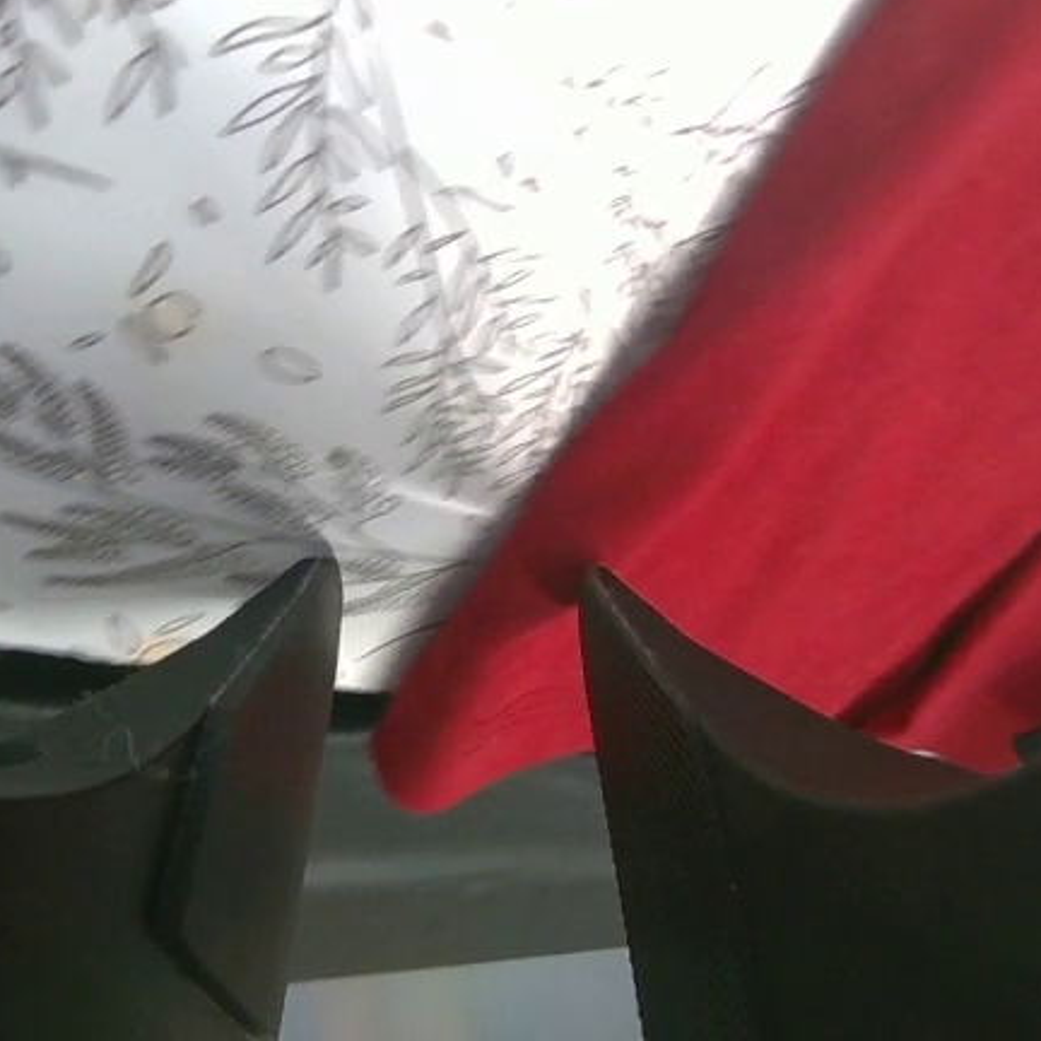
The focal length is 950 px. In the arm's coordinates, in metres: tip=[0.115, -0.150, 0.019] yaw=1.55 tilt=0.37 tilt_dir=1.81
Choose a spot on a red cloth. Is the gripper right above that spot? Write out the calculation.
Red cloth: pixel (924, 468)
Where the gripper would land: (433, 550)
Offset right in the picture ≈ 0.090 m
Offset up in the picture ≈ -0.001 m
Picture right, in the arm's axes = (cos(yaw), sin(yaw)) = (cos(1.55), sin(1.55)) = (0.021, 1.000)
Picture up, in the arm's axes = (-sin(yaw), cos(yaw)) = (-1.000, 0.021)
Move = offset right × picture right + offset up × picture up = 0.090 × (0.021, 1.000) + (-0.001) × (-1.000, 0.021) = (0.003, 0.090) m
Goal = tip + move = (0.115, -0.150) + (0.003, 0.090) = (0.118, -0.060) m
Length of the move = √(0.003² + 0.090²) = 0.090 m
Lined up (within 0.02 m)? 0.090 ≥ 0.02, so no
